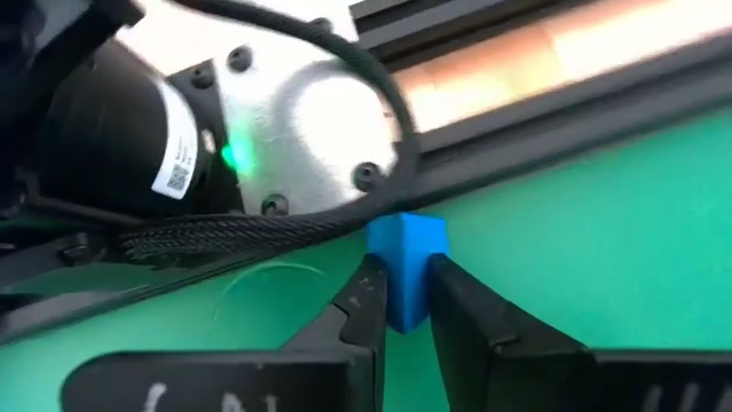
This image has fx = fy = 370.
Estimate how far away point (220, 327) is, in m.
0.120
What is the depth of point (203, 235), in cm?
9.8
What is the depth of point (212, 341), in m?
0.120
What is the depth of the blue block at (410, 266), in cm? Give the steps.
Real size ≈ 2.9 cm
Endpoints: (403, 213), (418, 324)
Size in pixels = √((418 − 403)² + (324 − 213)²) = 112 px
Distance = focal length × real size / size in pixels = 370 × 2.9 / 112 = 9.6 cm
